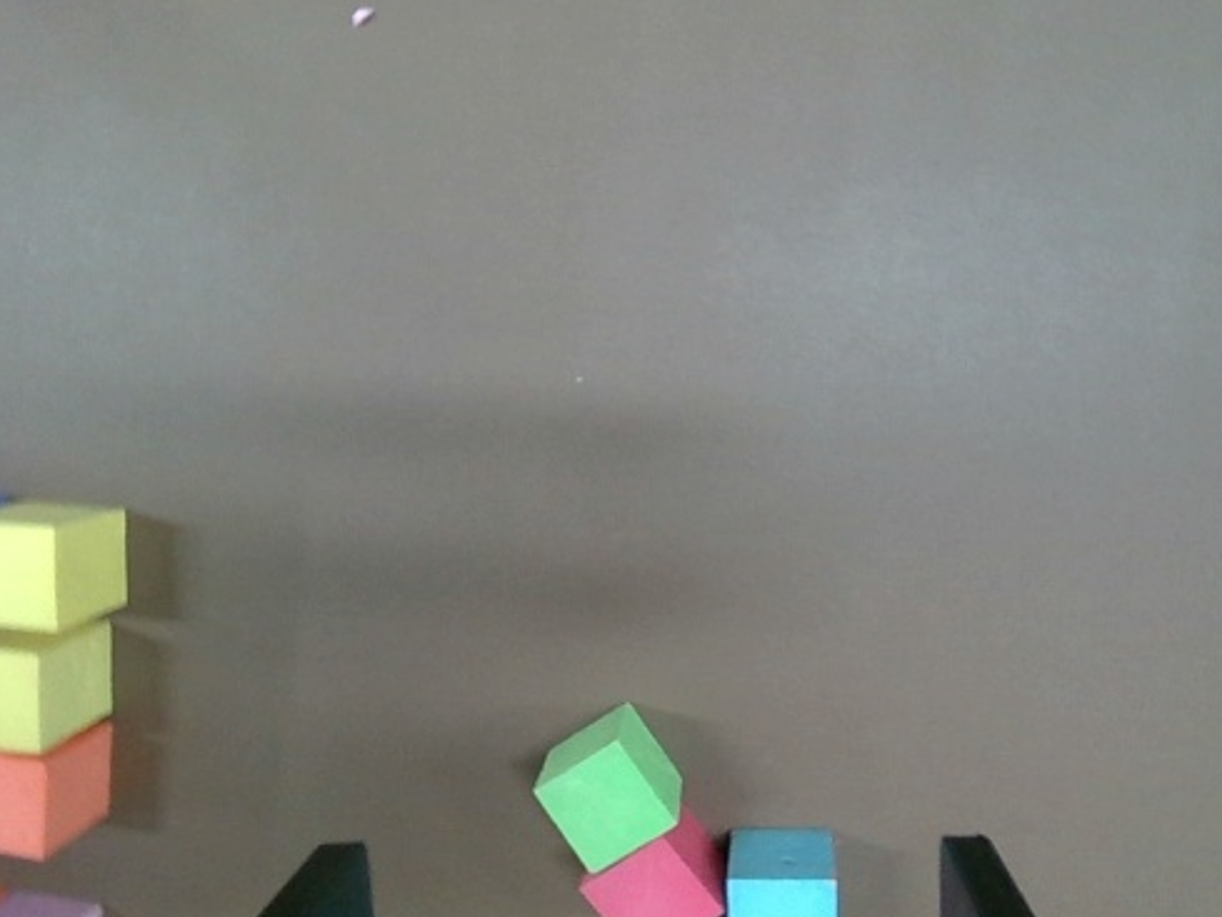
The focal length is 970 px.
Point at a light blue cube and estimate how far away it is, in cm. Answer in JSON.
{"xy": [780, 868], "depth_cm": 56.0}
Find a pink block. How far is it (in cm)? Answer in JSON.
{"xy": [658, 895], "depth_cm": 54.7}
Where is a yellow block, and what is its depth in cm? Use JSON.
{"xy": [36, 568], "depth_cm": 52.7}
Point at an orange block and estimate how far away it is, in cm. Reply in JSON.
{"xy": [13, 805], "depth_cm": 55.5}
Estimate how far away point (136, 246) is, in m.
0.557
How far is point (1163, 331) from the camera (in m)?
0.542
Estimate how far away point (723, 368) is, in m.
0.555
